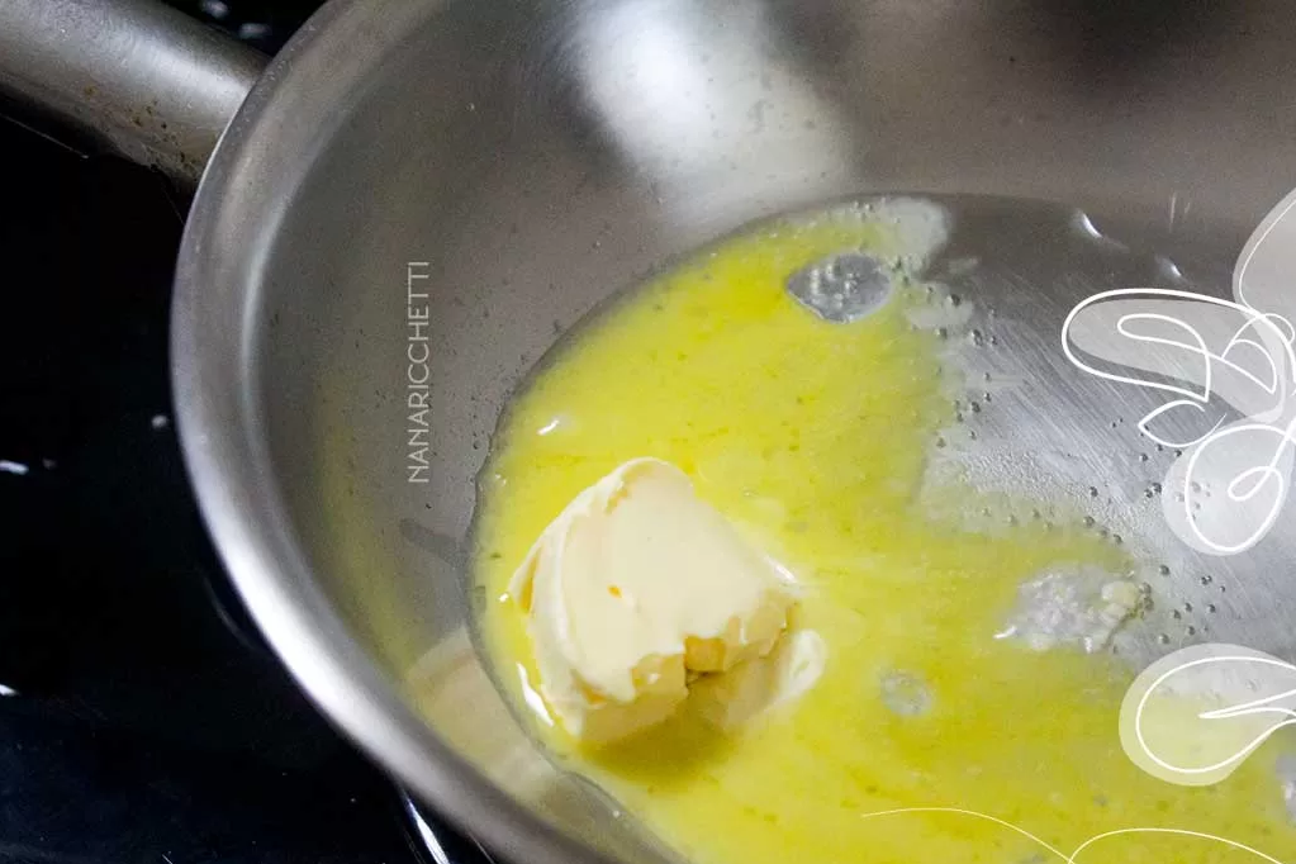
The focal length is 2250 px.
* **the block of butter camera range:** 36.8 centimetres
* **viewer distance to pixel column 1006, row 166:** 47.4 centimetres
* **pixel column 459, row 661 to the block of butter at column 642, row 601 dist:** 3.9 centimetres
* **pixel column 157, row 450 distance from lens:** 43.1 centimetres
* **pixel column 279, row 848 range from camera:** 38.0 centimetres
* **camera depth of pixel column 459, row 661:** 38.7 centimetres
* **Distance (pixel column 157, row 450, pixel column 1006, row 166):** 18.4 centimetres
